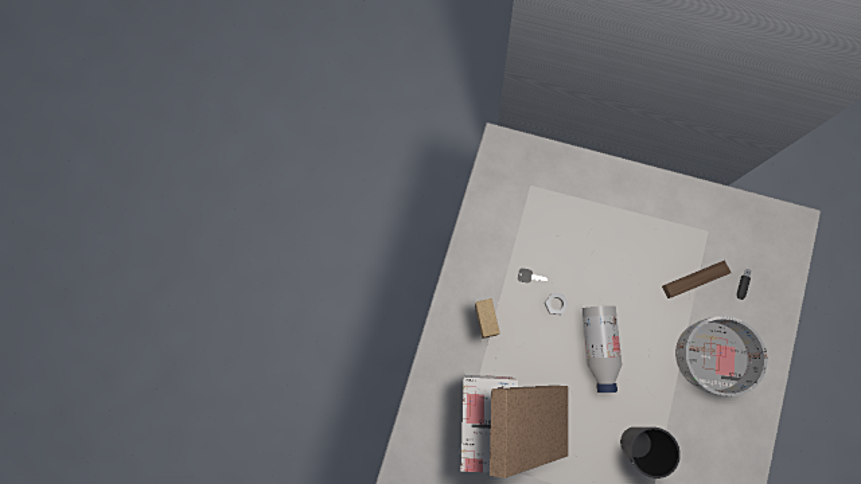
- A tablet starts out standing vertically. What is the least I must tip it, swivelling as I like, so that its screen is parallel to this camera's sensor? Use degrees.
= 78
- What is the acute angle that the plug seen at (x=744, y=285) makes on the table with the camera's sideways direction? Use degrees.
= 70
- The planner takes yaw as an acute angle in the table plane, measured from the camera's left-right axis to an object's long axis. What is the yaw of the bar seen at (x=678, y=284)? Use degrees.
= 22
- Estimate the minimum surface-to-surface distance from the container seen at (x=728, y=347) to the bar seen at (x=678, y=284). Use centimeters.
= 4.8
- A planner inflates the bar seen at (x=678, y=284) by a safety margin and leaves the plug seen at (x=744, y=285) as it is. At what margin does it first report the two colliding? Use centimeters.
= 2.1
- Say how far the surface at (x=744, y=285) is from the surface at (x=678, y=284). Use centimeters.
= 10.5
